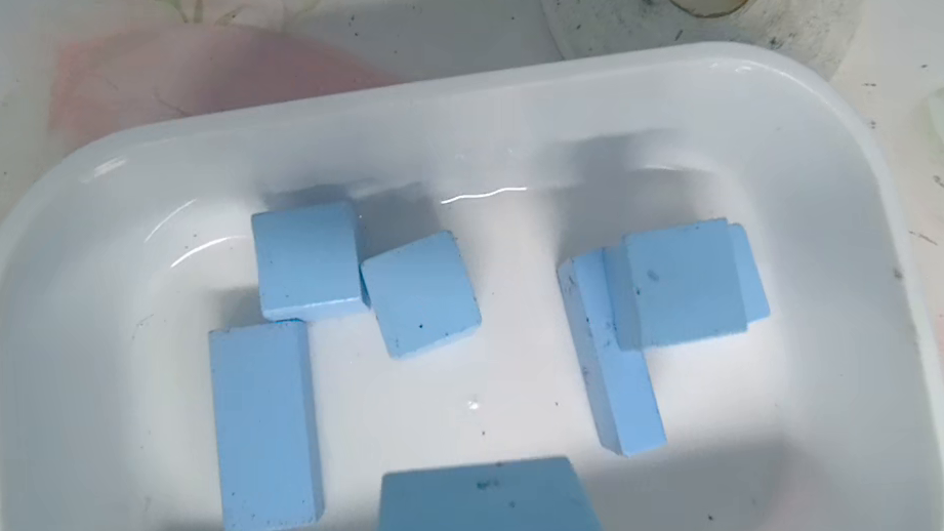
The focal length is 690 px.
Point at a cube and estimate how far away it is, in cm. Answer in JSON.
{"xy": [421, 300], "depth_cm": 20.9}
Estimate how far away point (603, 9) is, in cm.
25.3
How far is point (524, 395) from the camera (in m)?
0.234
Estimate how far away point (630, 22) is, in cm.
25.3
